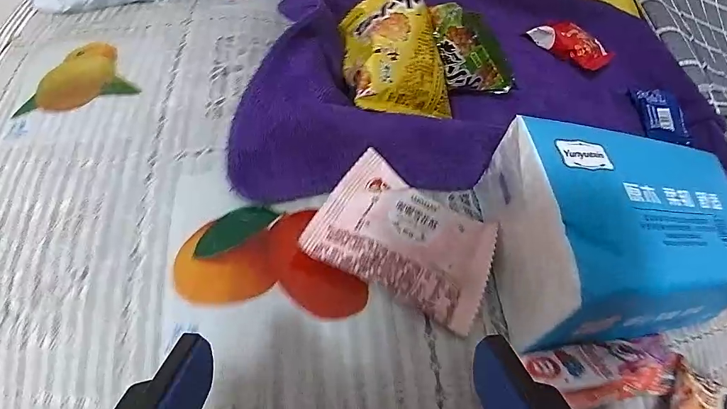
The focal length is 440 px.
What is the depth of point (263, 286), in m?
0.175
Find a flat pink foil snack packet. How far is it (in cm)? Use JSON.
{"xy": [398, 246], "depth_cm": 17.5}
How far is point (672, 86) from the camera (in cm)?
29.1
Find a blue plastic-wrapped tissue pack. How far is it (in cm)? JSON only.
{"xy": [628, 232], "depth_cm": 14.2}
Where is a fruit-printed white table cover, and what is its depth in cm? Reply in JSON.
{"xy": [81, 274], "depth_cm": 16.6}
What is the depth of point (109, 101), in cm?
21.9
